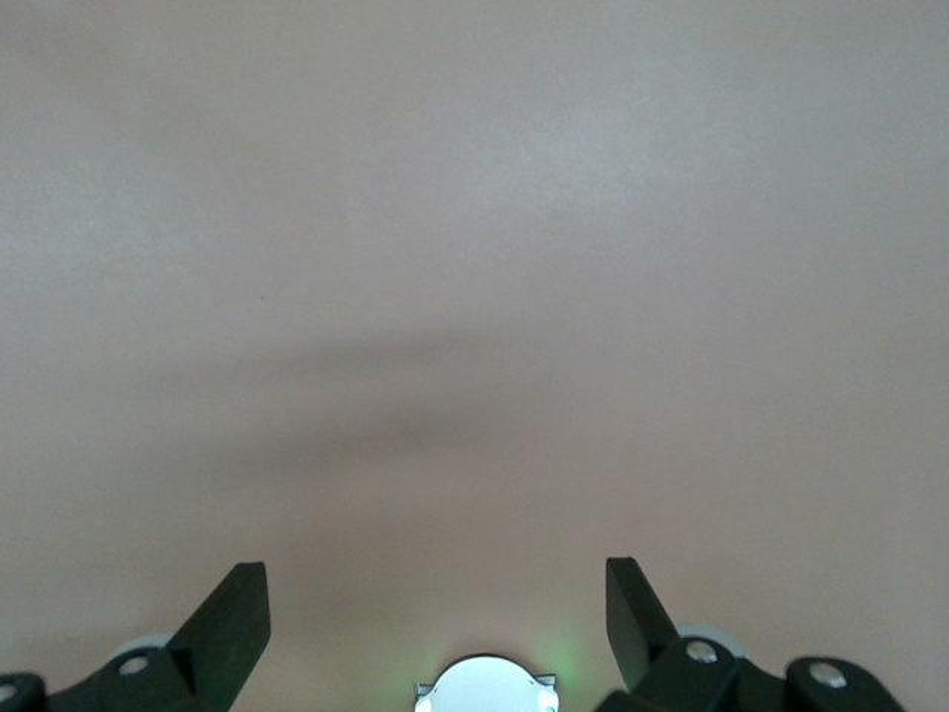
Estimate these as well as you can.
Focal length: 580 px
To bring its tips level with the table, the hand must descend 19.5 inches.
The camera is 25.3 inches above the table.
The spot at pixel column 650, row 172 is 0.0 inches above the table.
